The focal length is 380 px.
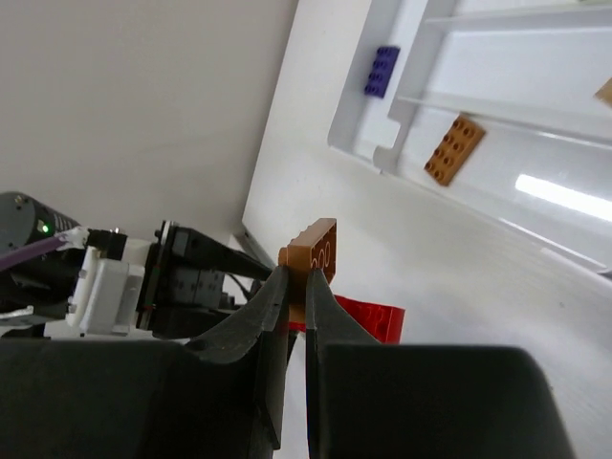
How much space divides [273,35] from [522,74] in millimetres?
595

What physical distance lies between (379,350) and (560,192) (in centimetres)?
31.1

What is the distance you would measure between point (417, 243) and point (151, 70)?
607 millimetres

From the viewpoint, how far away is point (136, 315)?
0.261m

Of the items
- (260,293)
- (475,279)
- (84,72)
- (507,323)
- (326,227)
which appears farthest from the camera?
(84,72)

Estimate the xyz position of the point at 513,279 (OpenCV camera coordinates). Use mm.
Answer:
(166, 44, 310)

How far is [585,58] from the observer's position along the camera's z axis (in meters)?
0.279

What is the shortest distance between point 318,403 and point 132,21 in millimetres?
813

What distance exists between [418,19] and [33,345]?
50.7 cm

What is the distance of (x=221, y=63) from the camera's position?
0.758 m

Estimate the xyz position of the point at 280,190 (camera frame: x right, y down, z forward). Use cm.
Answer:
(-6.5, -6.9, 72.0)

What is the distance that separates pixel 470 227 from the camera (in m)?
0.351

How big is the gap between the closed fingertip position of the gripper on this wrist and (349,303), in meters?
0.131

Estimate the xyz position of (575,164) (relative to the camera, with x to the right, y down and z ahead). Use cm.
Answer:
(19.4, -4.6, 27.7)

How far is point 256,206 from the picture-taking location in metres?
0.816

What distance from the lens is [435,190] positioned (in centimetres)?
39.0

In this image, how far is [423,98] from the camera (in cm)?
41.9

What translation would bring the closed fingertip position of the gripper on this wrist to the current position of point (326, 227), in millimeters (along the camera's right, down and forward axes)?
(12, -19, 43)

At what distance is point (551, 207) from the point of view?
0.288 m

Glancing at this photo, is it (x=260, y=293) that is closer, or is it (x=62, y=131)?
(x=260, y=293)

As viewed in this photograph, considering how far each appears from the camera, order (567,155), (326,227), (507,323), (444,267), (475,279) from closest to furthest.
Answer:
(326,227)
(567,155)
(507,323)
(475,279)
(444,267)

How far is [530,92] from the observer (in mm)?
313

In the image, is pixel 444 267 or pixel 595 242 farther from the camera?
pixel 444 267

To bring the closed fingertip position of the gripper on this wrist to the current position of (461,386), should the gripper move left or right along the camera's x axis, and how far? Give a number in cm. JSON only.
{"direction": "right", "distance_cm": 1.8}

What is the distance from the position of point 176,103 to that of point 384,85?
0.462 metres

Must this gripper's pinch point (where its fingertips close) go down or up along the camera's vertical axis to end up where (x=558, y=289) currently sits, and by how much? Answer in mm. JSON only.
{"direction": "down", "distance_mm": 28}

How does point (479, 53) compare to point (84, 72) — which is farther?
point (84, 72)
